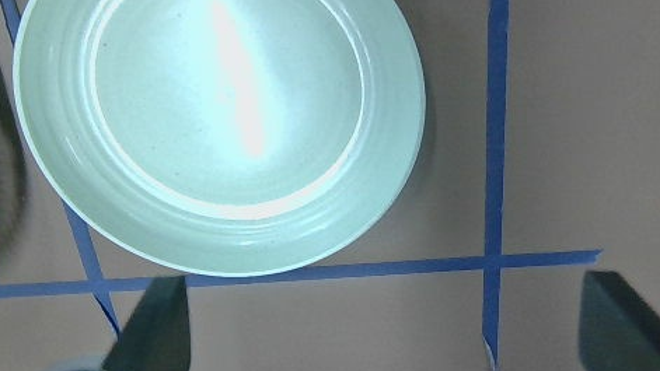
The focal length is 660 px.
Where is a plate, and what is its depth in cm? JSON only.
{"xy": [220, 88], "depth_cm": 33.2}
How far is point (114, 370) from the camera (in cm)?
10.8
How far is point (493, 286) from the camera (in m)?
0.393
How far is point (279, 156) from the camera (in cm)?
34.7
